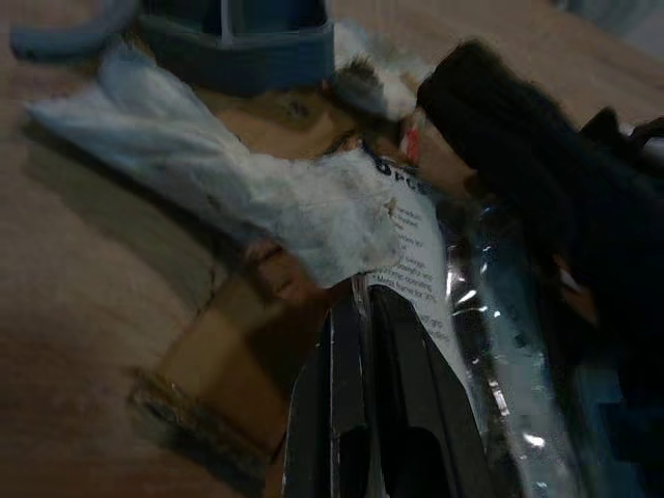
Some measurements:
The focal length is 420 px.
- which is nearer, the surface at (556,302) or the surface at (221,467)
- The surface at (221,467).
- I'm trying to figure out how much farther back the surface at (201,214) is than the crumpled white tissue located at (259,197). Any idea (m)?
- Approx. 0.020 m.
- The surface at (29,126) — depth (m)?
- Approx. 0.142 m.
